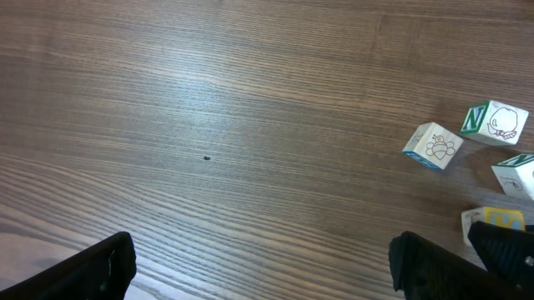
I'm aiming for the cream cube located at (432,145): left or right from here?
Right.
How far to go forward till I'm level with the cream cube located at (432,145)? (in centimeters) A rough figure will do.
14cm.
